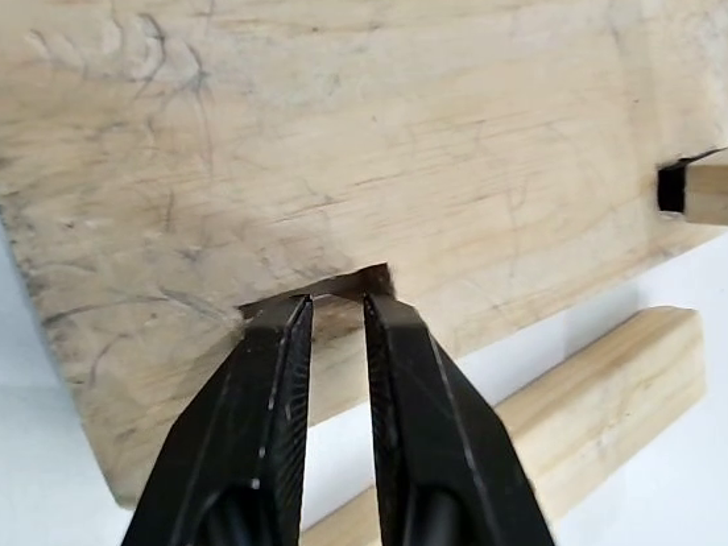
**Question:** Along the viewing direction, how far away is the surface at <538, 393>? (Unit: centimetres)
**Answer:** 14.1 cm

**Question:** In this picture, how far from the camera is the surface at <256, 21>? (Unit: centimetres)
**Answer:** 8.9 cm

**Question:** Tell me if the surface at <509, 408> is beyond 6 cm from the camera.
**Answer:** yes

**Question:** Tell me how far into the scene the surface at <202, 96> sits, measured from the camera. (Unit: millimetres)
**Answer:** 85 mm

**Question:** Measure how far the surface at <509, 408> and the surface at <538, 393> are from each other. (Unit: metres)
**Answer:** 0.011 m

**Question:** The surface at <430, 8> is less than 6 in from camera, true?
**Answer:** yes

